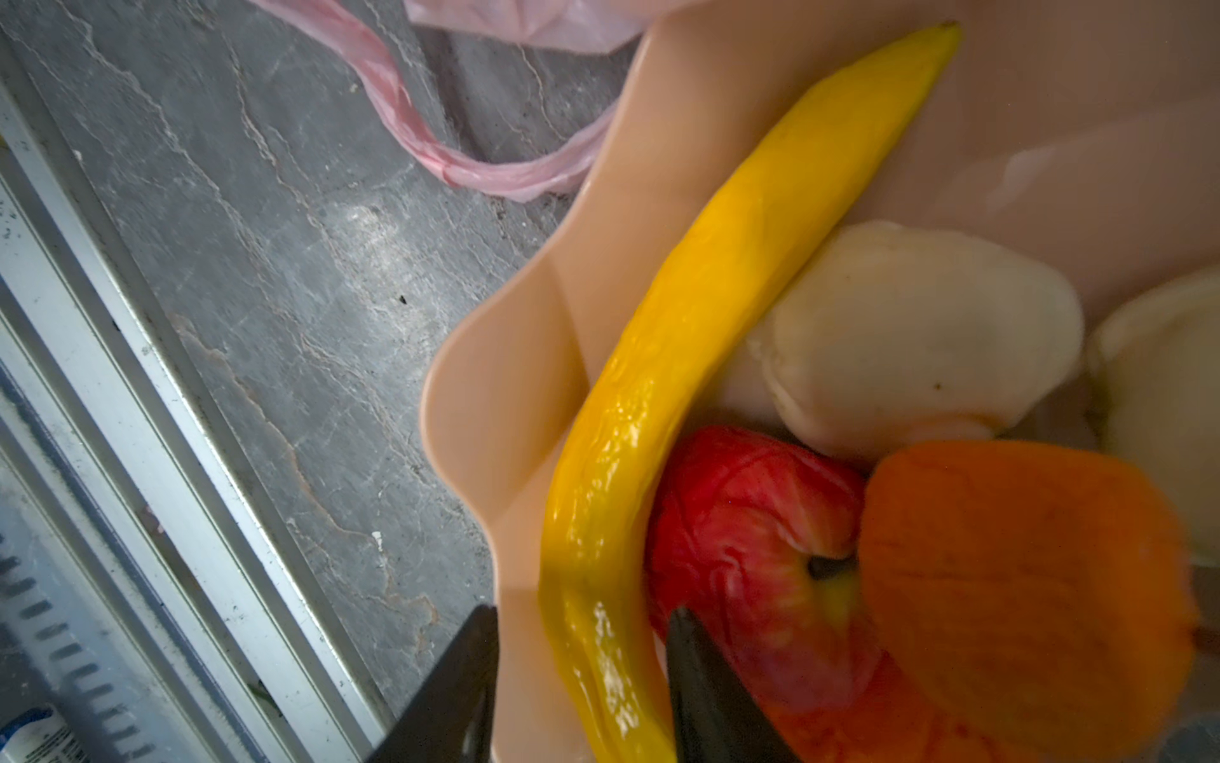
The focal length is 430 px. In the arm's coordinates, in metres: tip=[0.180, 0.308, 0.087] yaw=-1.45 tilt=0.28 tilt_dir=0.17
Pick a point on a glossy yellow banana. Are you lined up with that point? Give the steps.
Glossy yellow banana: pixel (790, 192)
Spot straight below the gripper: (578, 608)
Offset right in the picture ≈ 0.046 m
Offset up in the picture ≈ 0.087 m
Picture right, in the arm's axes = (cos(yaw), sin(yaw)) = (cos(-1.45), sin(-1.45)) = (0.121, -0.993)
Picture up, in the arm's axes = (-sin(yaw), cos(yaw)) = (0.993, 0.121)
Move = offset right · picture right + offset up · picture up = 0.046 · (0.121, -0.993) + 0.087 · (0.993, 0.121) = (0.092, -0.035) m
Target = tip + move = (0.180, 0.308) + (0.092, -0.035) = (0.272, 0.273) m
Distance to move = √(0.092² + (-0.035)²) = 0.098 m
Lined up (within 0.02 m)? 0.098 ≥ 0.02, so no
